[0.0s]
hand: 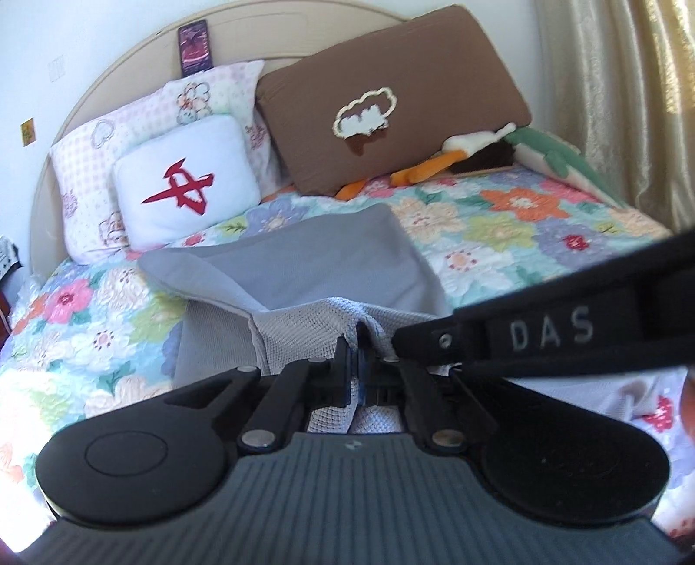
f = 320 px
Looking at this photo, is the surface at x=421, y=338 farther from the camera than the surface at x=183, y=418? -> Yep.
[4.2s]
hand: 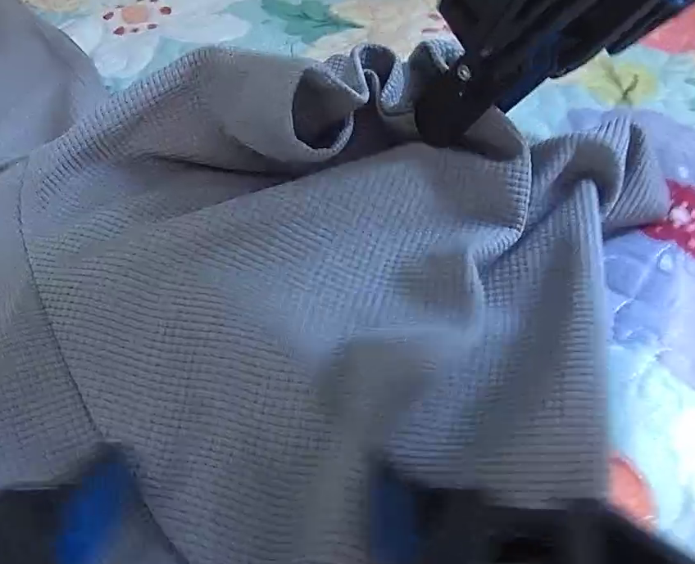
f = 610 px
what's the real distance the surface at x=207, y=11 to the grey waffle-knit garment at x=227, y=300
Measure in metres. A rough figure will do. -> About 0.28 m.
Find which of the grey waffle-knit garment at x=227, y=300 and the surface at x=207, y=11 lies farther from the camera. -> The surface at x=207, y=11.
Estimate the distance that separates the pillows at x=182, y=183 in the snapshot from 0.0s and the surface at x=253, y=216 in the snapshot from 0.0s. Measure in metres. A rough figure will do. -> About 0.18 m.
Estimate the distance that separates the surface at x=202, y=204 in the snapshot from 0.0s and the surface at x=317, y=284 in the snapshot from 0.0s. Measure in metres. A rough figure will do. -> About 0.38 m.
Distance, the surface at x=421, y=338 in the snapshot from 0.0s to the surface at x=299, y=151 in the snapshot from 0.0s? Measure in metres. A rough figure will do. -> About 0.66 m.
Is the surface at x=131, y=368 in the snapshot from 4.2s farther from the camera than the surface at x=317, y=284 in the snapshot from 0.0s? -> Nope.
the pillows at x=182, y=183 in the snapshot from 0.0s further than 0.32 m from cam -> Yep.
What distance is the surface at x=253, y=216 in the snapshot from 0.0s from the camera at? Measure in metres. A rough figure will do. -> About 0.67 m.
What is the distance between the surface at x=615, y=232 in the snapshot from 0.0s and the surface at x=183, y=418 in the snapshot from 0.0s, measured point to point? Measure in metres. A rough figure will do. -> About 0.67 m.
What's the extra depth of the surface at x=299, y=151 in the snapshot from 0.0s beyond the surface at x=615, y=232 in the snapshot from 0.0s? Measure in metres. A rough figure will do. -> About 0.24 m.
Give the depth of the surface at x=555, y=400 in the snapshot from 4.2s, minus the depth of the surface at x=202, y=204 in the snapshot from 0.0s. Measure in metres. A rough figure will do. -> -0.49 m.
